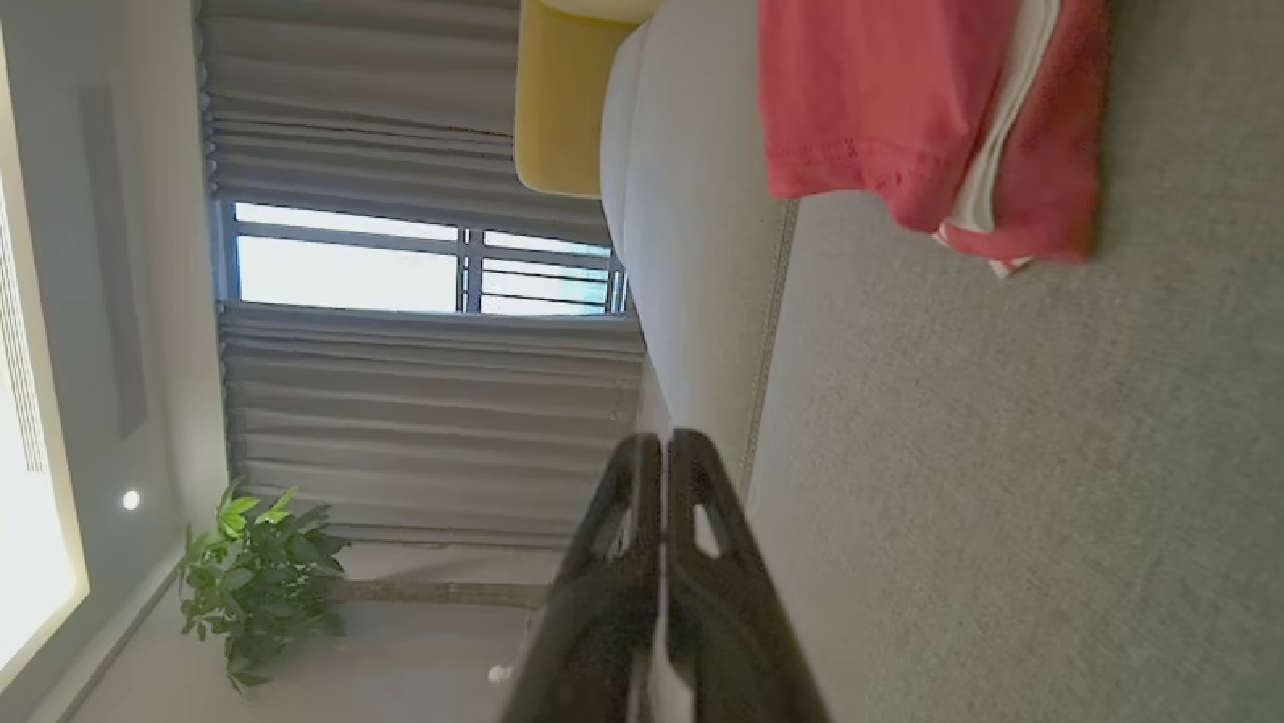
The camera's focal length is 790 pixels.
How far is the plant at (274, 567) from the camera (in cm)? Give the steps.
Real span ≈ 67.2 cm
Edge pixels: (184, 623), (326, 535)
Span in the image = √((326 − 184)² + (623 − 535)²) = 167 px
Distance = focal length × real span ÷ span in the image = 790 × 67.2 ÷ 167 = 317.9 cm
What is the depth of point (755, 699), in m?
0.064
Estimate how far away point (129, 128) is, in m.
3.354
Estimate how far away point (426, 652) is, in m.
3.529
